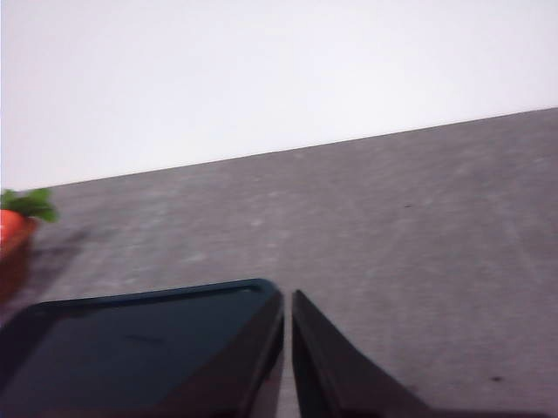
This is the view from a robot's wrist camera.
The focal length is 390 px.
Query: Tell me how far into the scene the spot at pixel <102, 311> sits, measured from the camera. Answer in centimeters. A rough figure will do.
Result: 38 centimeters
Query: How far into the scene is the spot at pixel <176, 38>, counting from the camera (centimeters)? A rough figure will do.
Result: 65 centimeters
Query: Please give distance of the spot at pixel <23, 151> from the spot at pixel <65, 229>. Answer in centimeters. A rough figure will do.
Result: 29 centimeters
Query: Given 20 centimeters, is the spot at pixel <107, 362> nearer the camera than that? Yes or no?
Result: no
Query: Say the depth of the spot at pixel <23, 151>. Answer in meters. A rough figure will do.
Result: 0.76 meters
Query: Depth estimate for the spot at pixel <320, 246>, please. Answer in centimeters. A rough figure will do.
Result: 43 centimeters
